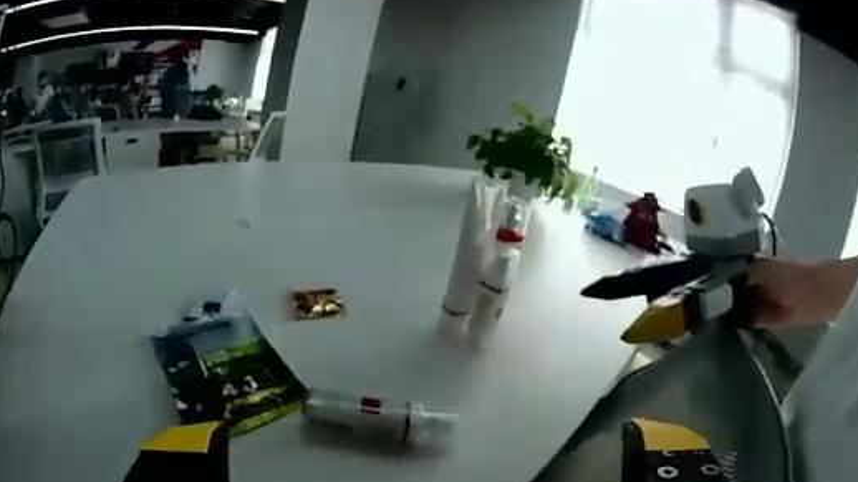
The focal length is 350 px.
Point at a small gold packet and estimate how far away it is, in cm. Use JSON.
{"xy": [317, 305], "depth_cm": 40.9}
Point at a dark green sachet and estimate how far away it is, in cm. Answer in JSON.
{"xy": [224, 373], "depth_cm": 27.0}
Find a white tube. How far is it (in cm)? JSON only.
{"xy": [466, 249], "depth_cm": 36.6}
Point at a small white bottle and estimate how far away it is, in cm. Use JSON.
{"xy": [487, 294], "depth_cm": 36.7}
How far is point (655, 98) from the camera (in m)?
1.888
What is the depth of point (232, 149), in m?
3.182
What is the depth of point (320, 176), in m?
1.040
